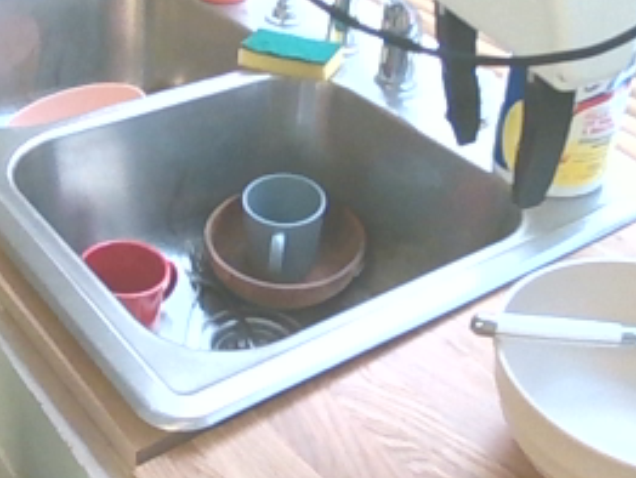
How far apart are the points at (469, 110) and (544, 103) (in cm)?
11.1
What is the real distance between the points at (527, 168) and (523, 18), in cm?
9.1
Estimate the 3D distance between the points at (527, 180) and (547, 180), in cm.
1.3
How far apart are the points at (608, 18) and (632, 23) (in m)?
0.014
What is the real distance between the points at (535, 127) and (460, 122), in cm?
10.5
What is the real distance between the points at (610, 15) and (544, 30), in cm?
3.1
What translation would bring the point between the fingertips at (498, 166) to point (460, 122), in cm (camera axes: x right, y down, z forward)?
-1.7, -3.0, 2.5
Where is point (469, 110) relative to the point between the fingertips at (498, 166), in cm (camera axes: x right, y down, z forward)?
-1.2, -3.8, 2.1
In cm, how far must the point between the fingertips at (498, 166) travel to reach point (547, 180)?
5.2
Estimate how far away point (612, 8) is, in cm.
43.3
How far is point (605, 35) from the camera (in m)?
0.438
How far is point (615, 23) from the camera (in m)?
0.436
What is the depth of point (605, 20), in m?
0.435
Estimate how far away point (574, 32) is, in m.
0.435
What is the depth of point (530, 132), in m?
0.513
